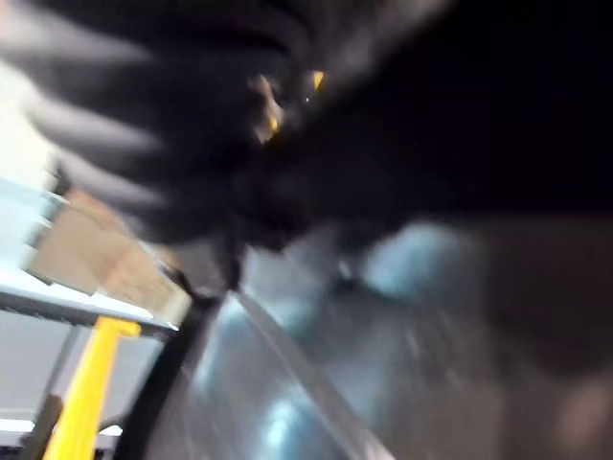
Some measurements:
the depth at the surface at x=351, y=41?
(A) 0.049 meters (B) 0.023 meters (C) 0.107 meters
(C)
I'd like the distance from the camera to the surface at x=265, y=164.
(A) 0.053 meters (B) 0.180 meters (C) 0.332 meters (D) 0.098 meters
(D)
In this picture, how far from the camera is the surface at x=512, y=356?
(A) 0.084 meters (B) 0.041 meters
(A)
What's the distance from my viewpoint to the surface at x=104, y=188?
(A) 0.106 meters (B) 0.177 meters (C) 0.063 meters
(C)
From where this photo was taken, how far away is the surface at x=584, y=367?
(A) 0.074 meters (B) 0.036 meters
(A)
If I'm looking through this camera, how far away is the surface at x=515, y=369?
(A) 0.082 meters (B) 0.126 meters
(A)
